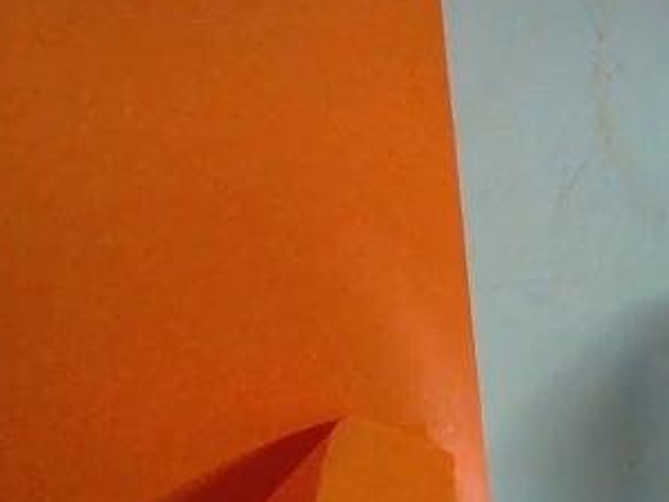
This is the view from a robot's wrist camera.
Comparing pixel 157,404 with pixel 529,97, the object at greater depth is pixel 529,97.
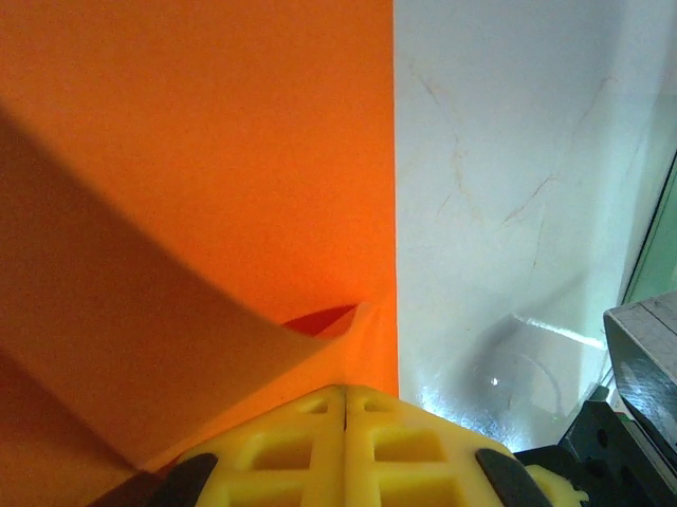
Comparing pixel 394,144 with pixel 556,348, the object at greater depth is pixel 556,348.
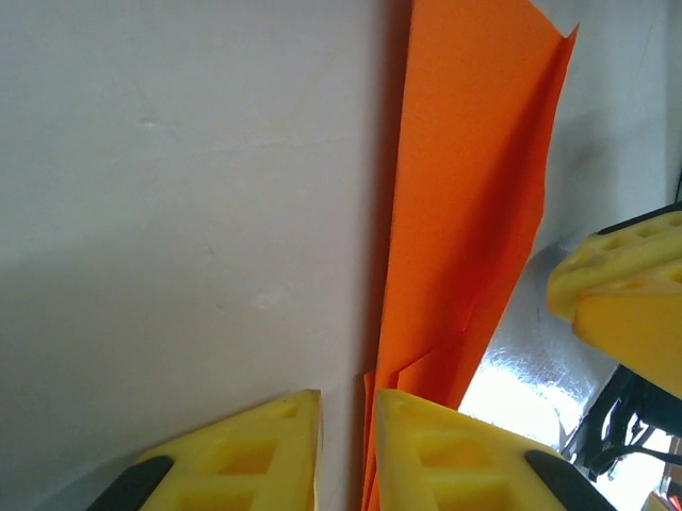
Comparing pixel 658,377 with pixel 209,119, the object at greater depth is pixel 658,377.
